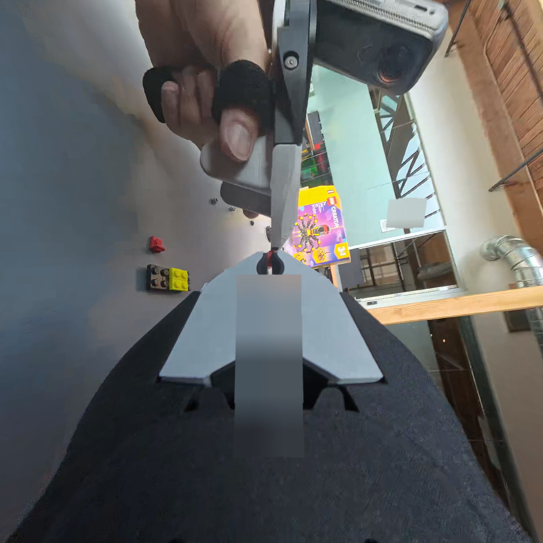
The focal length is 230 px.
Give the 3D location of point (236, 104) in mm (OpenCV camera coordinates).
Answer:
(-19, -88, 120)

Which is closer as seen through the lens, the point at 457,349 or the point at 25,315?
the point at 25,315

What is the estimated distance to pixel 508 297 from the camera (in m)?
2.134

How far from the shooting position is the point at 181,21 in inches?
5.28

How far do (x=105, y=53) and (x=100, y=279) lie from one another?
0.160m

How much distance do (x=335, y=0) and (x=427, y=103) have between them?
513.9cm

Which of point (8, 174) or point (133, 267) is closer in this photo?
point (8, 174)

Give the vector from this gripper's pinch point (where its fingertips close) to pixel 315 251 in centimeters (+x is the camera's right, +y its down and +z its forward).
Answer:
(10.1, -3.6, 37.6)

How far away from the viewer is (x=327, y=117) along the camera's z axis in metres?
4.424

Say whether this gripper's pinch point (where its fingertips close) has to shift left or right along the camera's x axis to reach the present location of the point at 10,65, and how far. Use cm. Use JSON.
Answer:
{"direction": "left", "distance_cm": 12.1}

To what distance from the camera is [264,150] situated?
13.1cm

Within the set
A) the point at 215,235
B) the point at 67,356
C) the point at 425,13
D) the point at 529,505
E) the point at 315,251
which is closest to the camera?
the point at 67,356

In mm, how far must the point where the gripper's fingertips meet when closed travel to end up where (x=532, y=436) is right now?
4879

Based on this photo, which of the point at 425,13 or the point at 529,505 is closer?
the point at 425,13

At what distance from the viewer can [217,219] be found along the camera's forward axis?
262 millimetres

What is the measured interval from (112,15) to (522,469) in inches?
202.98

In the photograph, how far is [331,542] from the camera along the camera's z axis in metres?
0.036

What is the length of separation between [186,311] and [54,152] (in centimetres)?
11.4

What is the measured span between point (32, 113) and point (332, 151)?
490.2 centimetres

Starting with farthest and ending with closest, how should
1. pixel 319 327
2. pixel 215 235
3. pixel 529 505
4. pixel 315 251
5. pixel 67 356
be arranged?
pixel 529 505 > pixel 315 251 > pixel 215 235 > pixel 67 356 > pixel 319 327

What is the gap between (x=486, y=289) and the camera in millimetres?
3249

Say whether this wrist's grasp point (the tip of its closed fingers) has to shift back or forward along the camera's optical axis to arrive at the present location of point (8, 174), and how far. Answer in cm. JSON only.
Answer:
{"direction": "back", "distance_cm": 4.5}

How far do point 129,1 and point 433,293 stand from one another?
4259 millimetres

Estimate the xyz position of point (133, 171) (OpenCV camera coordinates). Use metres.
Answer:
(-0.098, -0.070, 0.161)

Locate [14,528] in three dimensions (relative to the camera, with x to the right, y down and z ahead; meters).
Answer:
(-0.091, 0.091, 0.081)

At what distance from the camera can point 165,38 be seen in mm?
144

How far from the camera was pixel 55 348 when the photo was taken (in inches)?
4.01
